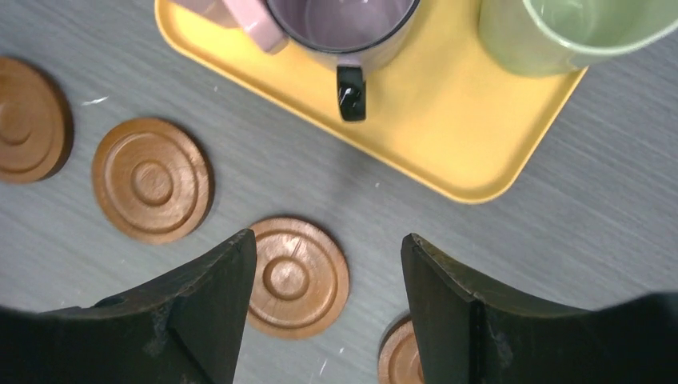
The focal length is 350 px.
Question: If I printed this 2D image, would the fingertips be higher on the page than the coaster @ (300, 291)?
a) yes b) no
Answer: a

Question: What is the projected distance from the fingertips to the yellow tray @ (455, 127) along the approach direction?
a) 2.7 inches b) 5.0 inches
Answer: b

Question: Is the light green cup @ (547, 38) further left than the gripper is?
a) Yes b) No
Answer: b

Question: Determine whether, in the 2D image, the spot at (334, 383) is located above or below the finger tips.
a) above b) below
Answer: b

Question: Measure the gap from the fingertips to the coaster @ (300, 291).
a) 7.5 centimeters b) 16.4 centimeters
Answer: b

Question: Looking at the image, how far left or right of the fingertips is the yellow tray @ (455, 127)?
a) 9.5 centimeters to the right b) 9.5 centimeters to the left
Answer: a

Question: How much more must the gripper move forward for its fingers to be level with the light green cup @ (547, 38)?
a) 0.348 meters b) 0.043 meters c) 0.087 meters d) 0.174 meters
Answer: c

